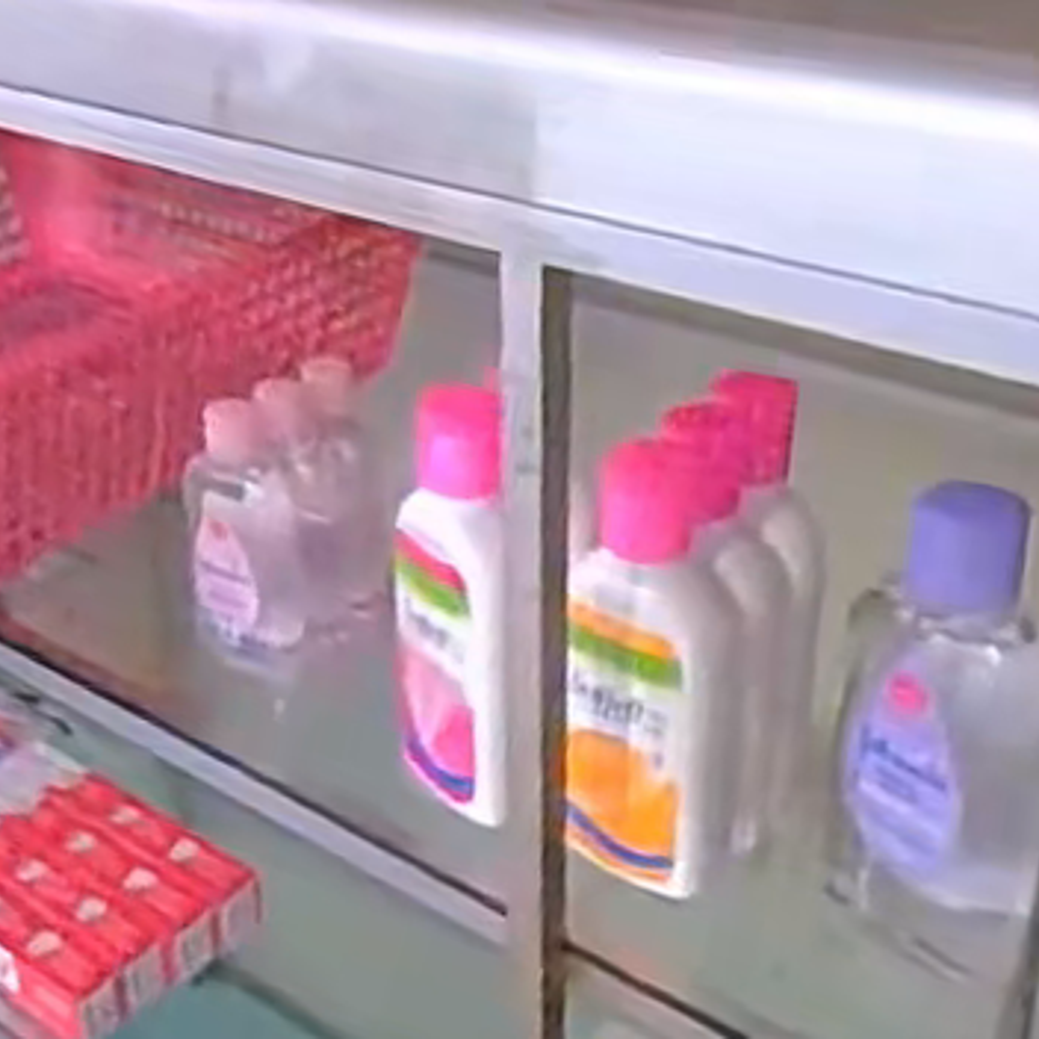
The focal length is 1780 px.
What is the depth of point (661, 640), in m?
0.464
